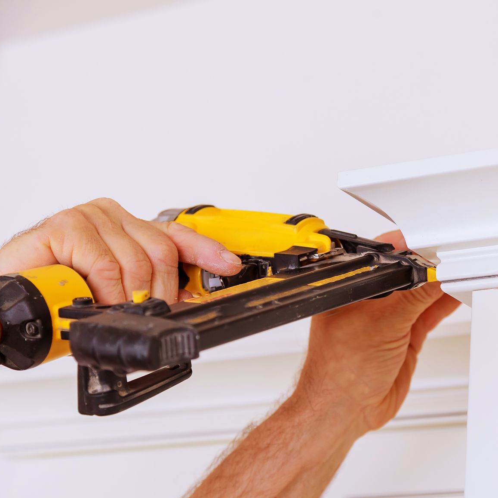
1. Camera-to-yellow plastic casing located at [251, 234] range? [cm] Just the number.
71.2
